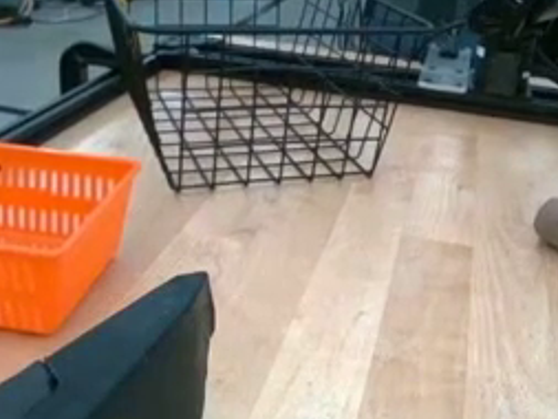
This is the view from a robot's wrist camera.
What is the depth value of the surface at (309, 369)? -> 35.6 cm
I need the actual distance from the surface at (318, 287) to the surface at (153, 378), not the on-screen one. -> 34.1 cm
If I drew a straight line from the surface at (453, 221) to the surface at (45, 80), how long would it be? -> 305.0 cm
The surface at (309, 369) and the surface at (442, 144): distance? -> 33.1 cm
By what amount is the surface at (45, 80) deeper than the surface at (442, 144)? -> 262.6 cm
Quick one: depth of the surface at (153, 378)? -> 8.2 cm
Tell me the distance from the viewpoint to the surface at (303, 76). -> 74.8 cm
